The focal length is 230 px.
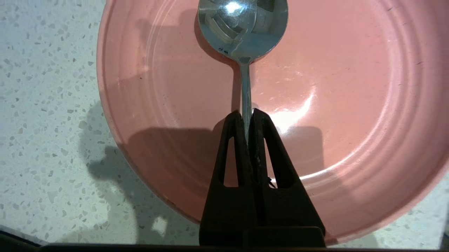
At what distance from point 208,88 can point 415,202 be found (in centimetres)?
12.1

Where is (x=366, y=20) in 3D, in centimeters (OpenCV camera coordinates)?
(8.7, -6.6, 13.7)

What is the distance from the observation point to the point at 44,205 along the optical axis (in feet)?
0.465

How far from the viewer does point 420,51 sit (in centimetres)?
13.1

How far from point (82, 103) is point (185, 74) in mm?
70

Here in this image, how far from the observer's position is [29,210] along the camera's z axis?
0.465 ft

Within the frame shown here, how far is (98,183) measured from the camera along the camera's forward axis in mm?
142

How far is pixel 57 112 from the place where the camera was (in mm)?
147

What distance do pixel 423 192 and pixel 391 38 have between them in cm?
8.9

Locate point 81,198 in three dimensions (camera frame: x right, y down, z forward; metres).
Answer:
(-0.088, 0.043, 0.141)

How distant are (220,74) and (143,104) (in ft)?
0.161

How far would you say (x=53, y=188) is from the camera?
0.467 ft

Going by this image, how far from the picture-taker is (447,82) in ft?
0.413

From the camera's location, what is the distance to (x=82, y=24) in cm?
15.1

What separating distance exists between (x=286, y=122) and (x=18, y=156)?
170 mm

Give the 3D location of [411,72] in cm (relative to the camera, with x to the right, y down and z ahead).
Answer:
(11.1, -3.4, 13.3)

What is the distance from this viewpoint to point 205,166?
13.3 centimetres

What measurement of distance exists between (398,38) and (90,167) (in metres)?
0.204
